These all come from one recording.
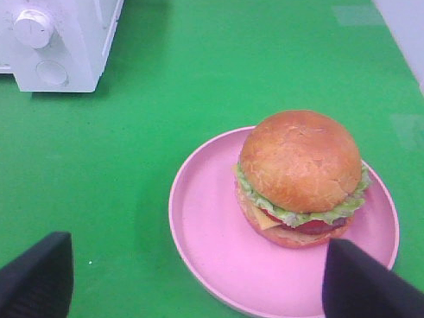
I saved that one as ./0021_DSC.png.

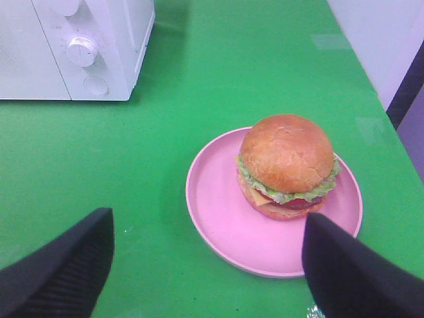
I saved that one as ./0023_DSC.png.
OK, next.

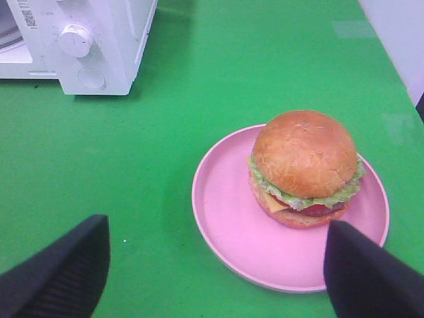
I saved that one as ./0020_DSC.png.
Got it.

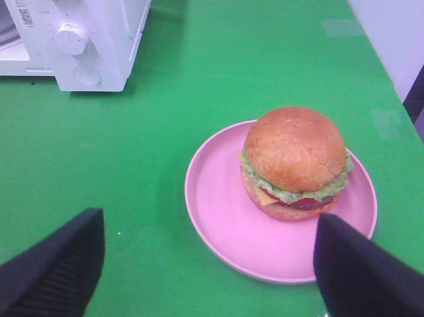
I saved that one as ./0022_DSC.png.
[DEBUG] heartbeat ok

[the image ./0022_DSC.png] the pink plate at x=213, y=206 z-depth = 39.6 cm
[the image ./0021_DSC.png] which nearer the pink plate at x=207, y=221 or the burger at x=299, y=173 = The burger
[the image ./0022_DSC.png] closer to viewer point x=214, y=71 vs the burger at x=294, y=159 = The burger at x=294, y=159
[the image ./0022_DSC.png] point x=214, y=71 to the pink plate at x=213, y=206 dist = 25.9 cm
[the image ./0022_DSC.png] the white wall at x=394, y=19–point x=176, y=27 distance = 36.2 cm
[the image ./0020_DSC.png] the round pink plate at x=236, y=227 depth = 38.5 cm
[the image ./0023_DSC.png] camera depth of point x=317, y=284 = 11.3 cm
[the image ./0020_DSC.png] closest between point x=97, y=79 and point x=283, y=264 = Point x=283, y=264
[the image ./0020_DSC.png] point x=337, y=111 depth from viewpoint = 50.9 cm
